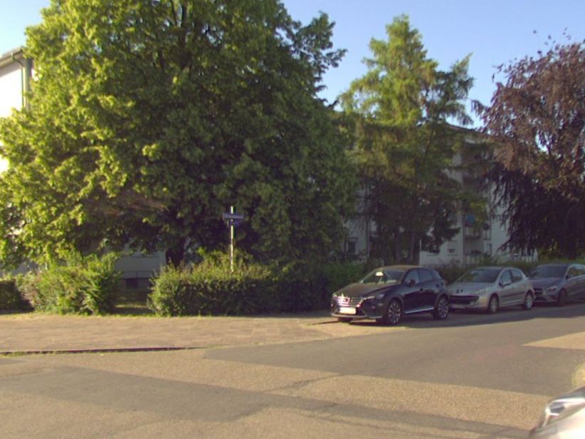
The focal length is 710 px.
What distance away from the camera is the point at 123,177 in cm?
2227

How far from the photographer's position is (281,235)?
73.1 feet

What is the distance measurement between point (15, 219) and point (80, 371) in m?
17.4

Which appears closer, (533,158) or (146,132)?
(146,132)

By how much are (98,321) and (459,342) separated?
1086cm

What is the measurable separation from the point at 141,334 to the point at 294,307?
23.0ft

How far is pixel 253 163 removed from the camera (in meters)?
23.3

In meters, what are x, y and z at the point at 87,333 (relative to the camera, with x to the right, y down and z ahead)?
(-4.76, 2.58, 16.37)

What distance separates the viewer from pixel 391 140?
36181mm

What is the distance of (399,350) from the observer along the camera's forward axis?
42.0 ft

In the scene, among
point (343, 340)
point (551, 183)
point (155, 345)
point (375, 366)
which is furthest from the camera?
point (551, 183)

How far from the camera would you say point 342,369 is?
10.3 metres

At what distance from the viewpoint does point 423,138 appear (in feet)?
122

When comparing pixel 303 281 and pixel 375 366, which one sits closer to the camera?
pixel 375 366

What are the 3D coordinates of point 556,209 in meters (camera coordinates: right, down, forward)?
(21.13, -0.76, 57.20)

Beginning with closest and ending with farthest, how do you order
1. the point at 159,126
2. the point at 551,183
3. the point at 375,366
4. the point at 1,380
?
the point at 1,380, the point at 375,366, the point at 159,126, the point at 551,183

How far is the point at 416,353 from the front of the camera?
1193 centimetres

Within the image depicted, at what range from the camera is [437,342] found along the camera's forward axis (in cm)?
1415

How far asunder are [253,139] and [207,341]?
1131 cm

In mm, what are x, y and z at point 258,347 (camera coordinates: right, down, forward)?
(-651, 2409, 13700)

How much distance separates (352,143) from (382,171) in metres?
4.53

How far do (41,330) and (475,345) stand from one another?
10757 millimetres

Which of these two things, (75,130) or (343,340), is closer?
(343,340)
